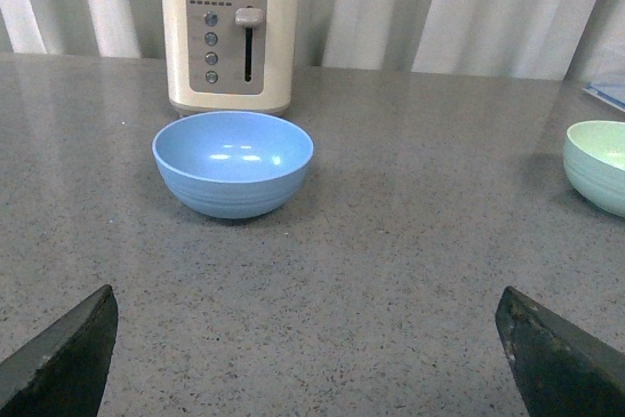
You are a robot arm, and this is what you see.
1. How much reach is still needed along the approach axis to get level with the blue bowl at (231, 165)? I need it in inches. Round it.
13 in.
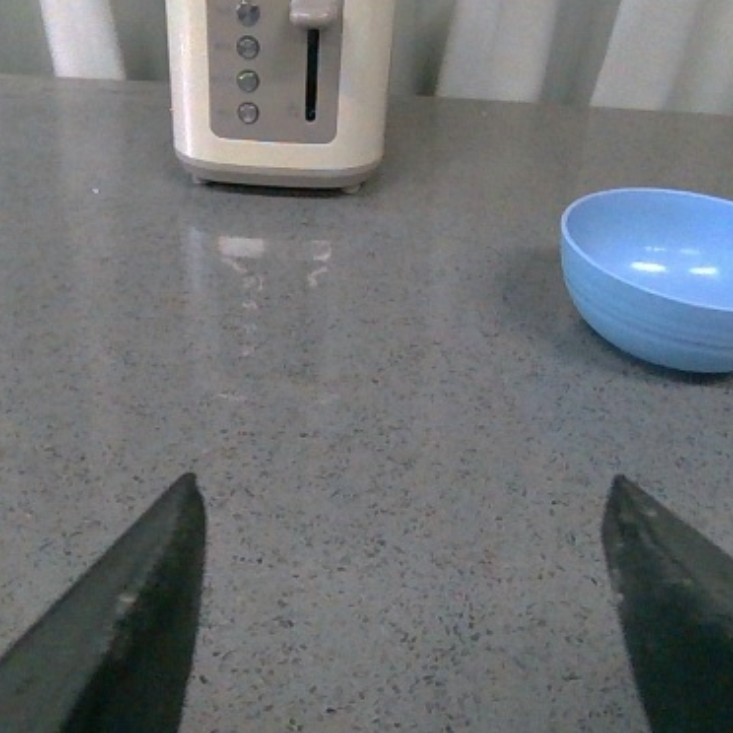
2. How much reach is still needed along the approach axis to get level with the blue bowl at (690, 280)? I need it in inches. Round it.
12 in.
